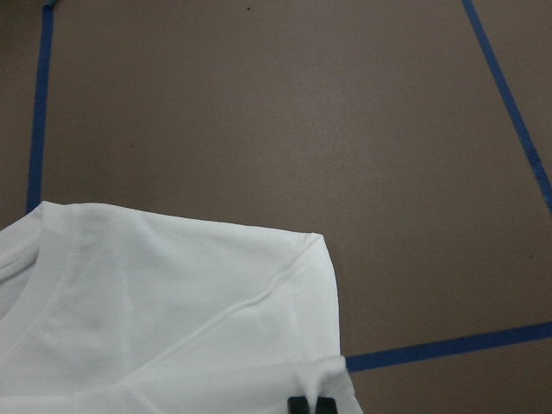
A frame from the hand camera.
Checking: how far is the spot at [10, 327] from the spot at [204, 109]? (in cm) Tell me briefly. Between the spot at [10, 327] and the spot at [204, 109], the distance is 21.3 cm.
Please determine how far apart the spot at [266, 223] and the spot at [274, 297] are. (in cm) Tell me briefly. Between the spot at [266, 223] and the spot at [274, 297], the distance is 5.5 cm.
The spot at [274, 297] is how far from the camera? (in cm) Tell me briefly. The range from the camera to the spot at [274, 297] is 28.0 cm.
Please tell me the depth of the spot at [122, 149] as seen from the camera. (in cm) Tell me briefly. The range from the camera to the spot at [122, 149] is 32.1 cm.
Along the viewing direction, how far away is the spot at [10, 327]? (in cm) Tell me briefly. The spot at [10, 327] has a depth from the camera of 26.5 cm.
